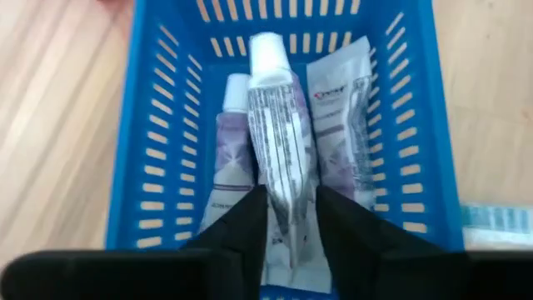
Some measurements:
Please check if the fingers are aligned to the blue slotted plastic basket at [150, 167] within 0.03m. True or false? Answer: false
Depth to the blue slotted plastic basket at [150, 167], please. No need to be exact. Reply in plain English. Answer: The blue slotted plastic basket at [150, 167] sits 0.11m from the camera.
